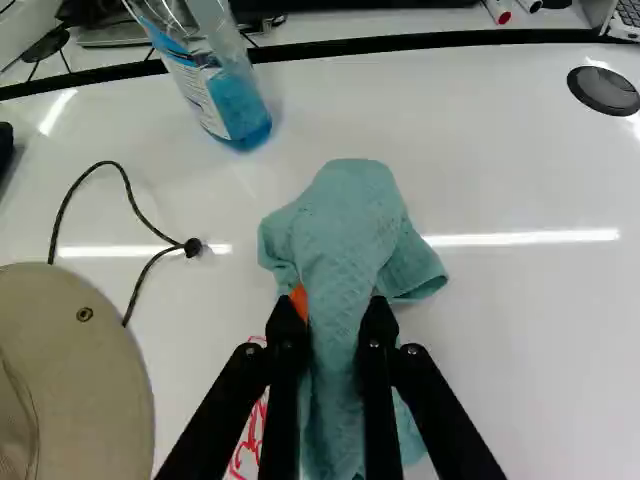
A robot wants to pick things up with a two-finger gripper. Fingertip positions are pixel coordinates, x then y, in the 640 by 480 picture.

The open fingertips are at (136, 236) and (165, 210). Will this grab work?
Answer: Yes

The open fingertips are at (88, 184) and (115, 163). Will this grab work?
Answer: No

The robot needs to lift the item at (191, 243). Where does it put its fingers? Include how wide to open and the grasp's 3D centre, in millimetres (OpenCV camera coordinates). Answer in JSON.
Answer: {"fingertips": [[129, 213], [152, 194]], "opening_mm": 29, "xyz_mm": [-196, -46, 250]}

